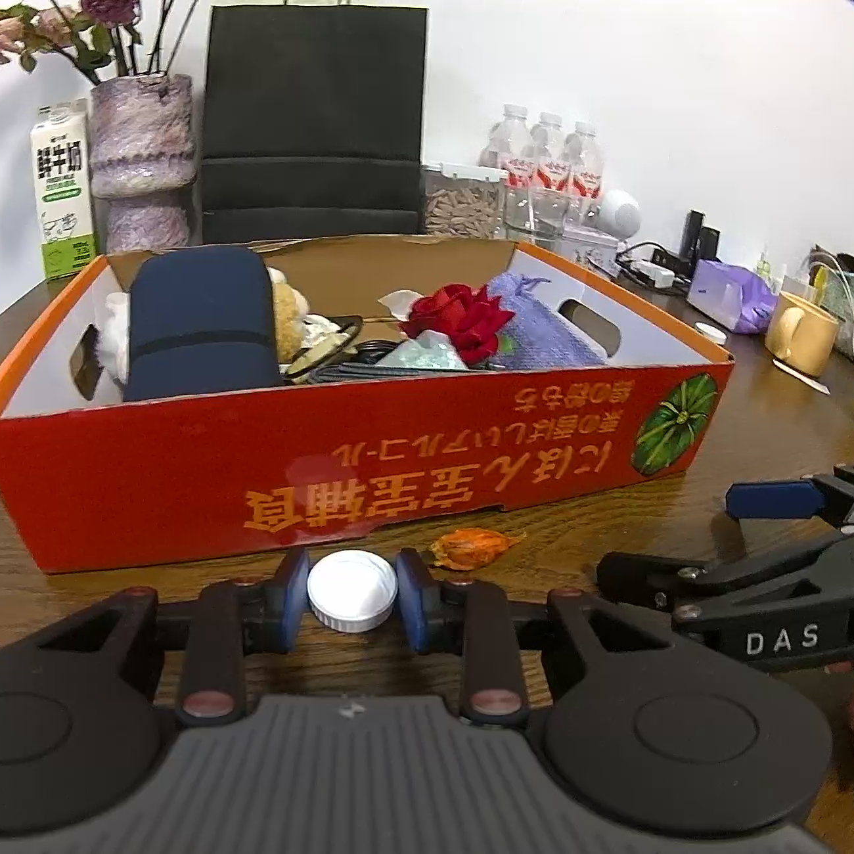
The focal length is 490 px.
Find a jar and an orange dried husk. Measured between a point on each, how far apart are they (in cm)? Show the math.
Jar: pixel (464, 201), depth ≈ 54.8 cm
Orange dried husk: pixel (473, 549), depth ≈ 17.3 cm
Difference in the image plane ≈ 34.8 cm
Depth difference = 54.8 - 17.3 = 37.5 cm
Total distance = √(difference in the image plane² + depth difference²) = √(34.8² + 37.5²) = 51.2 cm
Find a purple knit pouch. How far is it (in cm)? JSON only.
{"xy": [546, 329], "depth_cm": 24.6}
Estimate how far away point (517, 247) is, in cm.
37.1
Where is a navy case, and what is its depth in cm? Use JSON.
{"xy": [201, 322], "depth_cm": 20.7}
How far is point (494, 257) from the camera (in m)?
0.374
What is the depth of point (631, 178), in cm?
64.0
